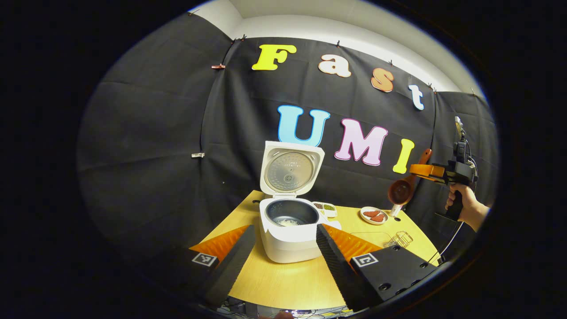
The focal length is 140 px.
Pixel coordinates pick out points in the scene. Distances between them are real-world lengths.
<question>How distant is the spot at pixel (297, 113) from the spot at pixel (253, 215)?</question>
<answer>roughly 72.1cm</answer>
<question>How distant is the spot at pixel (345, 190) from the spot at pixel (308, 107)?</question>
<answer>roughly 67.8cm</answer>
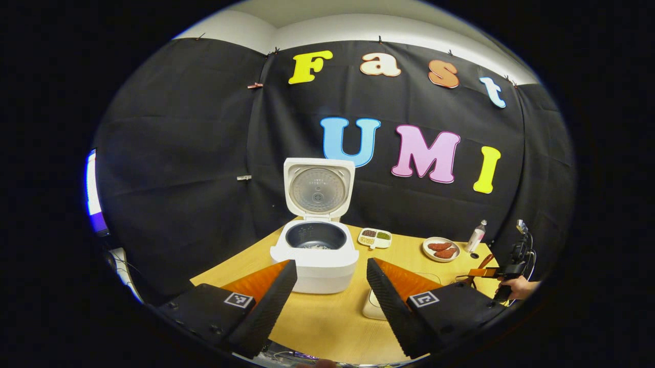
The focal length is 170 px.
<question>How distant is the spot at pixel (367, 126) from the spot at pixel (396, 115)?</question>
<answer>roughly 17.5cm</answer>
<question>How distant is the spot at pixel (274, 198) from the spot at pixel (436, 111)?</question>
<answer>roughly 115.4cm</answer>
